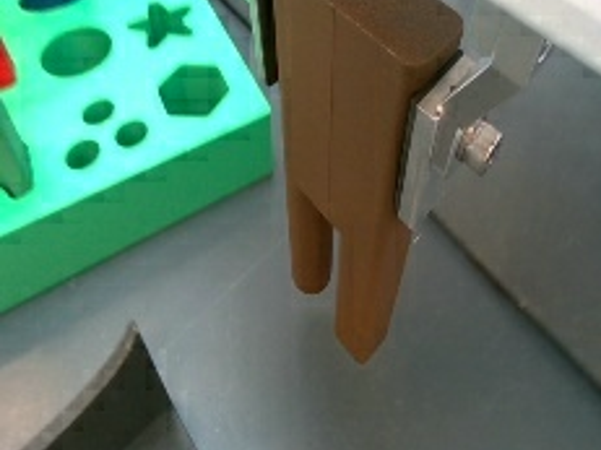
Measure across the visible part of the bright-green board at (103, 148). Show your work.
Physical size ≈ 18.1 cm
Edges: (35, 15), (147, 232)
Apparent size = √((147 − 35)² + (232 − 15)²) = 244 px
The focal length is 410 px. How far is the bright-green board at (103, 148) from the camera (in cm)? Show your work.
Distance from the camera = focal length × physical size / apparent size = 410 × 18.1 / 244 = 30.4 cm
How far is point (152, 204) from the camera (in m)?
0.282
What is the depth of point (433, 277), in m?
0.297
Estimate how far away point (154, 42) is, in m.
0.357
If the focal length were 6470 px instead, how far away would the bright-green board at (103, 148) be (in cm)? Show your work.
Distance from the camera = focal length × physical size / apparent size = 6470 × 18.1 / 244 = 479.9 cm
